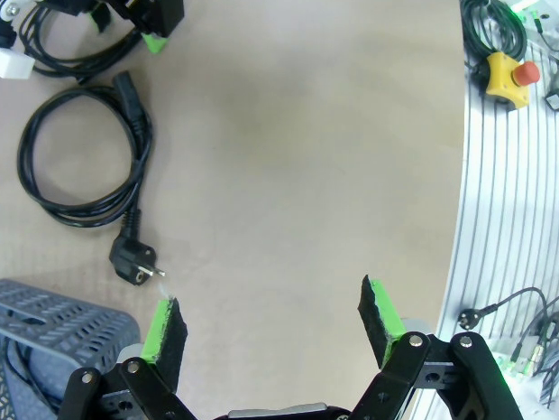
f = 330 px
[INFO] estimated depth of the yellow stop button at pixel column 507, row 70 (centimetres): 41
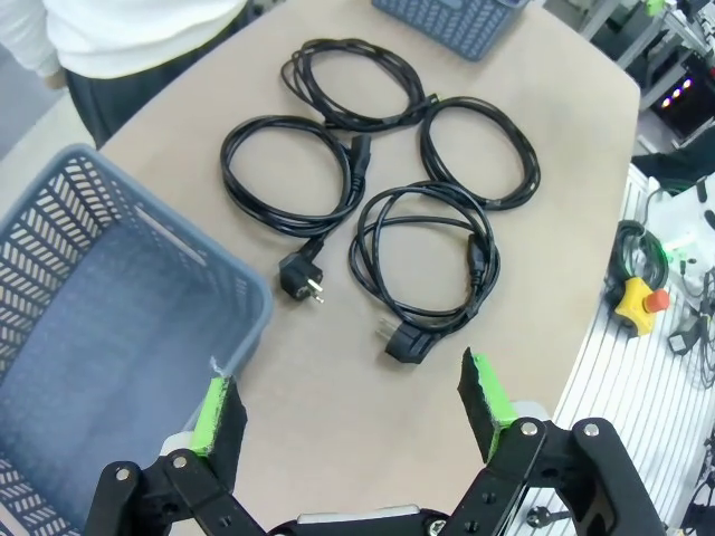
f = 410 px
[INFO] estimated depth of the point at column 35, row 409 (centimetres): 29
